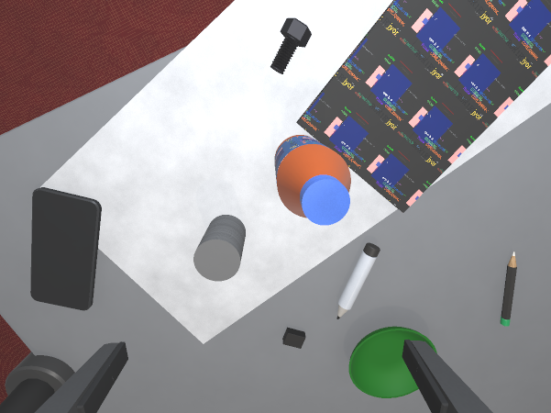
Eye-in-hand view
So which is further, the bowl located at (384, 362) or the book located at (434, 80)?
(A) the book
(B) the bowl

B

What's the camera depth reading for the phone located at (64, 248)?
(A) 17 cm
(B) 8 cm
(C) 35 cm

C

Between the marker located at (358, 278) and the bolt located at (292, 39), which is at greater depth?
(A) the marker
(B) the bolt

A

